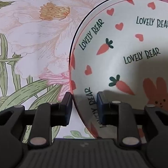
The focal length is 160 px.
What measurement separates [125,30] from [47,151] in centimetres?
16.9

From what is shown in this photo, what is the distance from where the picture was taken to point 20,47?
20.5cm

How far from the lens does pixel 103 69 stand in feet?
0.60

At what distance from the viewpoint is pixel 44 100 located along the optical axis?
20.0 centimetres

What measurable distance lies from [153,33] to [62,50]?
0.409ft

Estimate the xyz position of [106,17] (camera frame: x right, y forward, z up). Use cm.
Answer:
(2.7, 17.3, 7.8)

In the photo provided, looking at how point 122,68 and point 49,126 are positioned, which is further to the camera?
point 122,68

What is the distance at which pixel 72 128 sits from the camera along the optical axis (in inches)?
7.78

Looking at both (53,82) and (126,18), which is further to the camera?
(53,82)

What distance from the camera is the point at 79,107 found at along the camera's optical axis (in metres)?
0.15

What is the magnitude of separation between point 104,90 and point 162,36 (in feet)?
0.35

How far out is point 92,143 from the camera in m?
0.07

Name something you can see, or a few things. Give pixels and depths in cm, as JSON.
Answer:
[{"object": "floral cloth", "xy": [18, 23], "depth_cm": 20.9}]

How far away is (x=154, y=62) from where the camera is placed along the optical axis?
188 millimetres

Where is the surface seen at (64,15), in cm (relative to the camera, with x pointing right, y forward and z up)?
(-2.8, 21.3, 9.9)

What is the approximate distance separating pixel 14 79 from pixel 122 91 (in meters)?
0.14

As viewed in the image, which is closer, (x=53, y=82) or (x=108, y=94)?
(x=108, y=94)

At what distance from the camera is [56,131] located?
0.643ft
